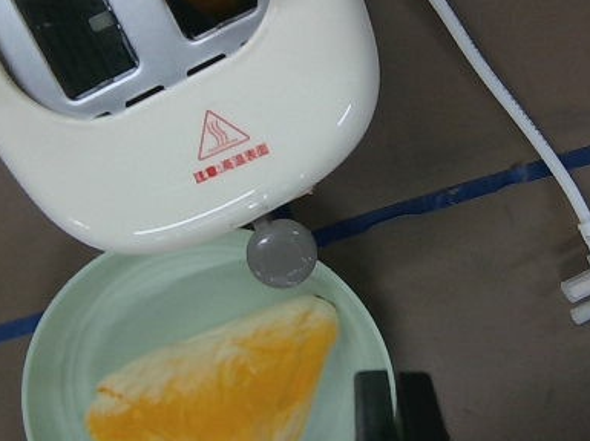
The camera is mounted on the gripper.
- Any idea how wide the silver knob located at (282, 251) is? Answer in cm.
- 2.4 centimetres
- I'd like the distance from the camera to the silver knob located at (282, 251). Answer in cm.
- 24.8 centimetres
